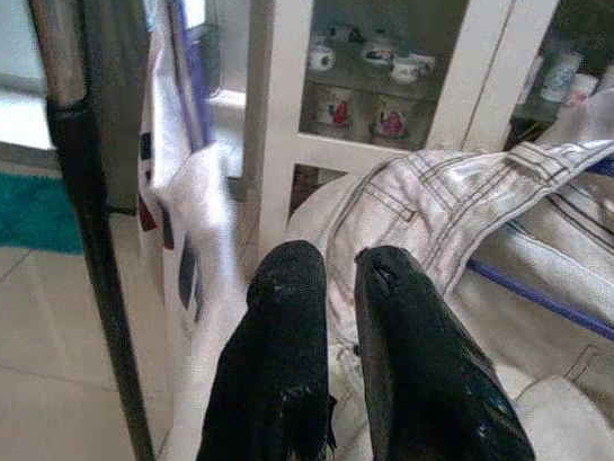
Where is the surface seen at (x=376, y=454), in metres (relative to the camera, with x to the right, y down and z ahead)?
(0.012, 0.038, 0.076)

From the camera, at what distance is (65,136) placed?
0.922 ft

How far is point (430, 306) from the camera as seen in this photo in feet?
0.236

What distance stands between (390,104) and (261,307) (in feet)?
2.908

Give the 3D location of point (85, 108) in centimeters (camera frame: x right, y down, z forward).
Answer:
(-13.7, -7.5, 27.7)

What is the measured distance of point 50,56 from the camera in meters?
0.257

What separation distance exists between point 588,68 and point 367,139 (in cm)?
42.5

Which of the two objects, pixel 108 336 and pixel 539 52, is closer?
pixel 108 336

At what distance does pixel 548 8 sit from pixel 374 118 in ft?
1.138

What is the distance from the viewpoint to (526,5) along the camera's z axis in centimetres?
69.2

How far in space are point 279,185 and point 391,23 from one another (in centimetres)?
37.1

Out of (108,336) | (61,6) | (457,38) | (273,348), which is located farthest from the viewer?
(457,38)

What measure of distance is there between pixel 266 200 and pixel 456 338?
0.894 m

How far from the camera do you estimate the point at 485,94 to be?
2.549 ft

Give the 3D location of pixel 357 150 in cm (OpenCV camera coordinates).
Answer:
(9.7, -15.3, 87.9)

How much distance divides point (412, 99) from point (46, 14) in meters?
0.747

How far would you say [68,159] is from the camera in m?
0.290

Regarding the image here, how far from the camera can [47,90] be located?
0.269m

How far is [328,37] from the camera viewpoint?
0.846 m

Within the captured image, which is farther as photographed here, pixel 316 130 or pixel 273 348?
pixel 316 130

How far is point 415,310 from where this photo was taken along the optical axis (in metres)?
0.070

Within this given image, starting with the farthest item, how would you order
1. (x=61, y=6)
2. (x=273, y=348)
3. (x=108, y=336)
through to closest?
(x=108, y=336) → (x=61, y=6) → (x=273, y=348)

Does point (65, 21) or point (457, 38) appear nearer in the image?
point (65, 21)
